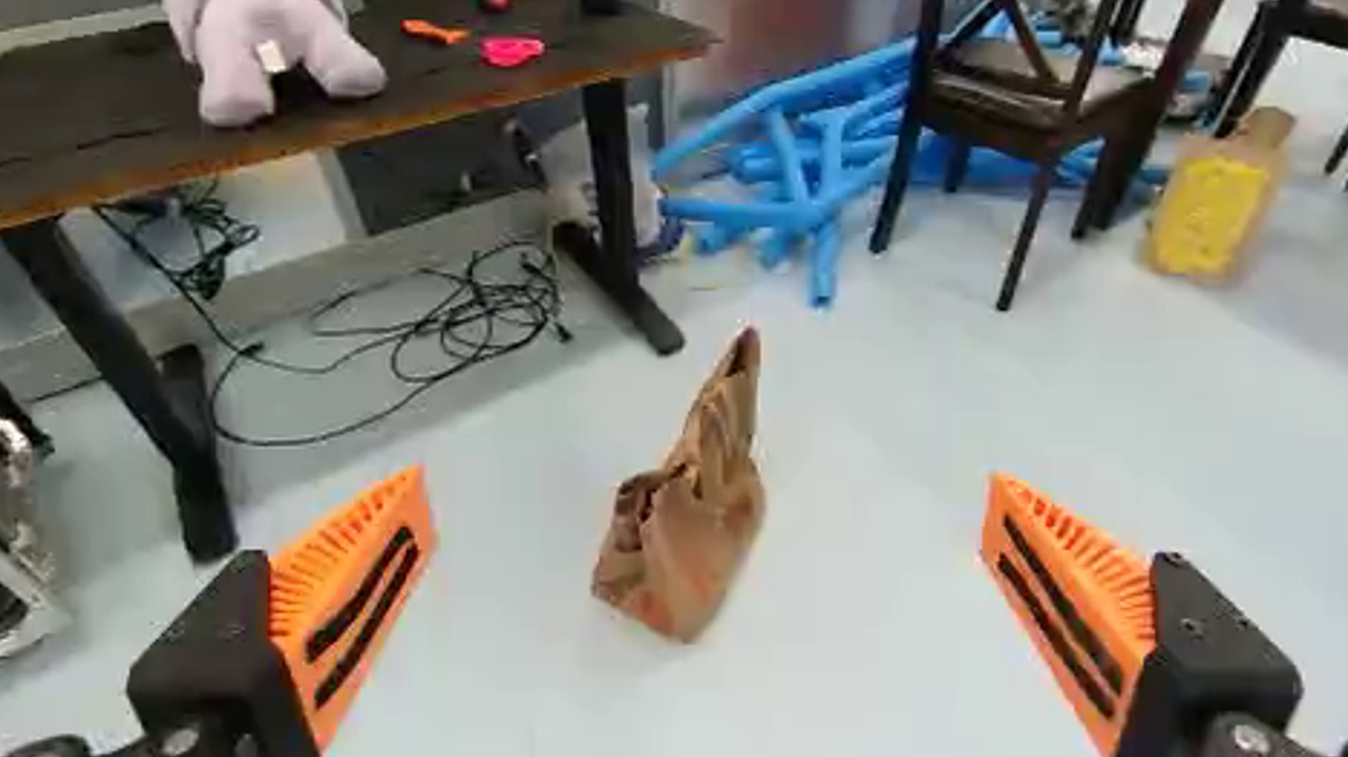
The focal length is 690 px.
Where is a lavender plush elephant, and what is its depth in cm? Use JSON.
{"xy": [269, 18], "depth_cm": 84.1}
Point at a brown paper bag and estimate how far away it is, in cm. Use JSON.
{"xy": [684, 531], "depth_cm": 92.5}
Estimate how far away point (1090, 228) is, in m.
1.883
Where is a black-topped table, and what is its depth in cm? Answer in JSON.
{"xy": [21, 162], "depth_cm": 78.8}
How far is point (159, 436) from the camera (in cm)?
111.1
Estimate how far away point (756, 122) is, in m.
2.007
